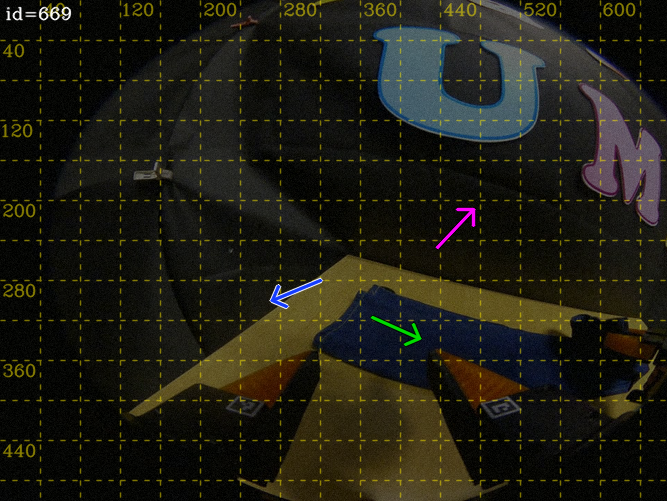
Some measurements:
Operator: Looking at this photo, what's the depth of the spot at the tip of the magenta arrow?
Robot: The image puts the spot at the tip of the magenta arrow at a depth of 0.346 m.
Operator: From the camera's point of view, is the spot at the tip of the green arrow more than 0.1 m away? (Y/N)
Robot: Y
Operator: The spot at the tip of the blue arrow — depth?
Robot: From the look of it, the spot at the tip of the blue arrow is 0.549 m from the camera.
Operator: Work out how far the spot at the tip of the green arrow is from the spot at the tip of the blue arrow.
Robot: The 3D distance between the spot at the tip of the green arrow and the spot at the tip of the blue arrow comes to 0.383 m.
